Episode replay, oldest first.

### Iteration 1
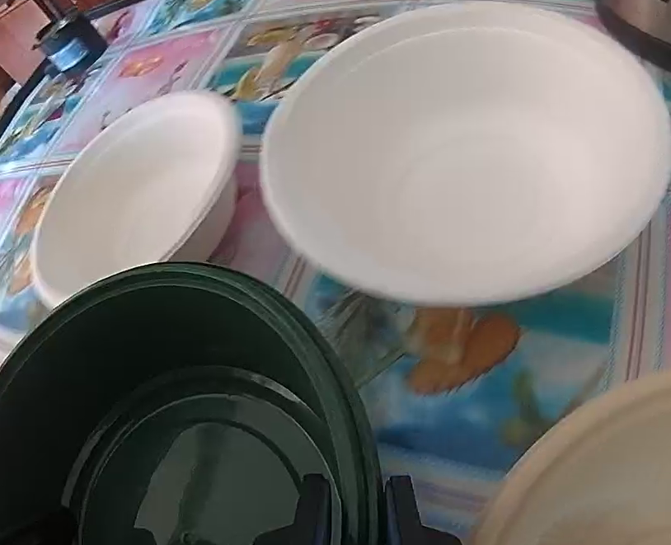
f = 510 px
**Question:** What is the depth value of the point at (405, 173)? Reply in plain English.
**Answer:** Relative to the camera, the point at (405, 173) sits at a depth of 0.224 meters.

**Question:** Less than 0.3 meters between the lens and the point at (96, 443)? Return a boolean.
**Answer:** true

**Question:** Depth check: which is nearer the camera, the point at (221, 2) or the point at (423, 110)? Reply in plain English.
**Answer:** Comparing the point at (221, 2) with the point at (423, 110), the nearer to the camera is the point at (423, 110).

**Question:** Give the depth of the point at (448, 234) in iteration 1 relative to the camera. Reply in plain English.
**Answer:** Relative to the camera, the point at (448, 234) in iteration 1 sits at a depth of 0.204 meters.


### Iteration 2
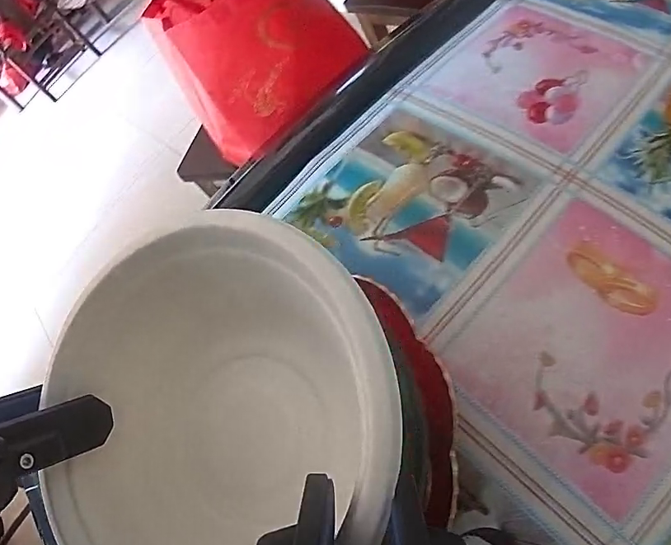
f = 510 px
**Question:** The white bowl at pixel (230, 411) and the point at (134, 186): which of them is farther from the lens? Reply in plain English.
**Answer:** Of the pair the white bowl at pixel (230, 411) and the point at (134, 186), the one farther out is the point at (134, 186).

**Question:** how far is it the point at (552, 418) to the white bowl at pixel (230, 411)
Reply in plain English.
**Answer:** The distance from the point at (552, 418) to the white bowl at pixel (230, 411) is 0.143 meters.


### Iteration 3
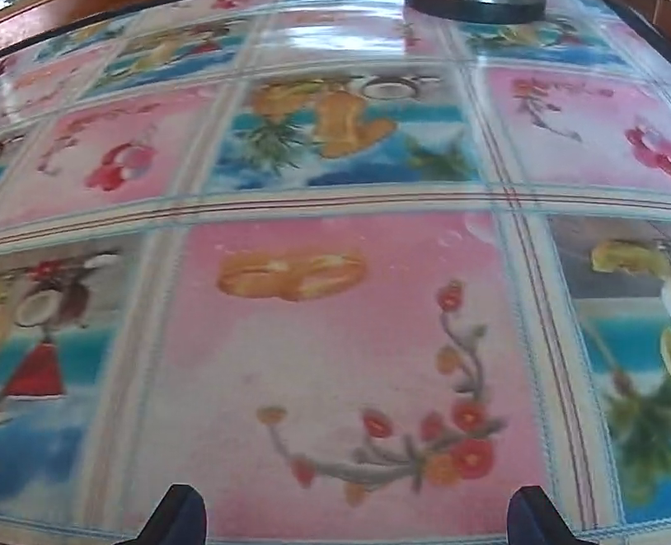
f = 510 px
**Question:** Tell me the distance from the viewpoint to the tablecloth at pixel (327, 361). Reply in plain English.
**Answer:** The scene depth at the tablecloth at pixel (327, 361) is 0.155 meters.

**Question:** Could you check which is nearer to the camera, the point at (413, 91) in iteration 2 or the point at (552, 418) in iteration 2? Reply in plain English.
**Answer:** Between the point at (413, 91) in iteration 2 and the point at (552, 418) in iteration 2, the one that comes first in depth is the point at (552, 418) in iteration 2.

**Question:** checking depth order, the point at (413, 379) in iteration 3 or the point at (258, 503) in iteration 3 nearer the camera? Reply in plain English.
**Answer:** Looking at the point at (413, 379) in iteration 3 and the point at (258, 503) in iteration 3, what sits nearer the lens is the point at (258, 503) in iteration 3.

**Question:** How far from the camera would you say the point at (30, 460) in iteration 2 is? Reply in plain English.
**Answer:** As far as I can tell, the point at (30, 460) in iteration 2 is 0.129 meters from the camera.

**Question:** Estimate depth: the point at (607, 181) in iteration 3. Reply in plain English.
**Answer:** The distance from the camera to the point at (607, 181) in iteration 3 is 0.209 meters.

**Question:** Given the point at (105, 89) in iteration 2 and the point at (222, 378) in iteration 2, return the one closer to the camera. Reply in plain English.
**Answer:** Comparing how far the point at (105, 89) in iteration 2 and the point at (222, 378) in iteration 2 are from the camera, the nearer is the point at (222, 378) in iteration 2.

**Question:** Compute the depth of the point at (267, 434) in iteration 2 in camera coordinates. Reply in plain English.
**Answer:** The range from the camera to the point at (267, 434) in iteration 2 is 0.162 meters.

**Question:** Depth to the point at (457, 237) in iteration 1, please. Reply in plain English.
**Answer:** In camera coordinates, the point at (457, 237) in iteration 1 has a depth of 0.203 meters.

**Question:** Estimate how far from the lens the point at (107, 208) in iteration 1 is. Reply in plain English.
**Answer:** The camera sees the point at (107, 208) in iteration 1 at a depth of 0.264 meters.

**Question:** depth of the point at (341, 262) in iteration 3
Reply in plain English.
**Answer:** As far as I can tell, the point at (341, 262) in iteration 3 is 0.183 meters from the camera.

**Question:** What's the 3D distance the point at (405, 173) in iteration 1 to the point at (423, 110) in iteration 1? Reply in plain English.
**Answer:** The point at (405, 173) in iteration 1 and the point at (423, 110) in iteration 1 sit about 0.032 meters from each other.

